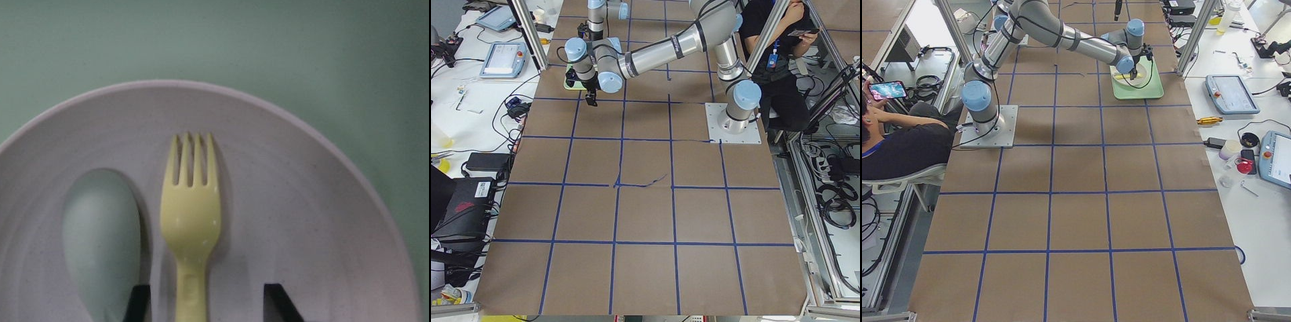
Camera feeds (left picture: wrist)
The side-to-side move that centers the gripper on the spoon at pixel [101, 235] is 2 in to the left.
